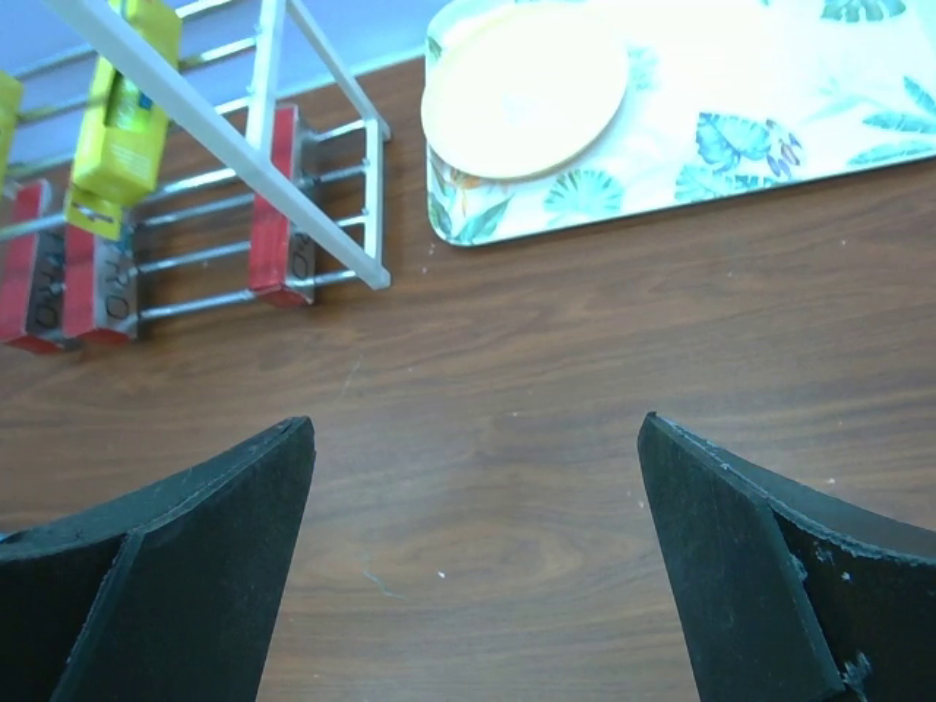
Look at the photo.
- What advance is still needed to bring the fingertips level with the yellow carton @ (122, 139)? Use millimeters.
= 279
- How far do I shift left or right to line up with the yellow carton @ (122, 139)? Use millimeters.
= 241 left
